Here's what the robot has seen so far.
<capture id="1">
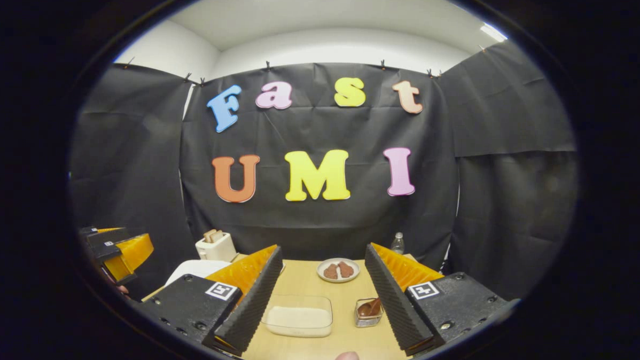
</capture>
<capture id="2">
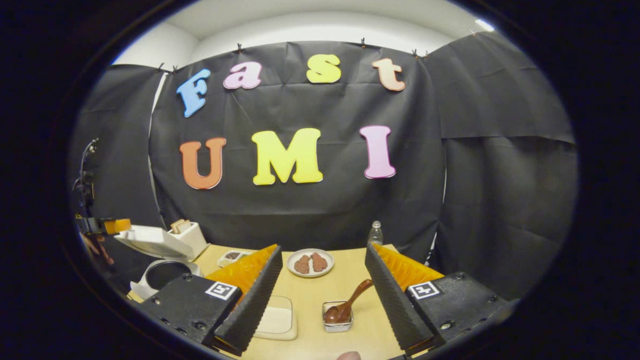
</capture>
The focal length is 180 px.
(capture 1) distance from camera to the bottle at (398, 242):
62.4 cm
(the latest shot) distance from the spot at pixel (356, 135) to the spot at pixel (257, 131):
50.8 cm
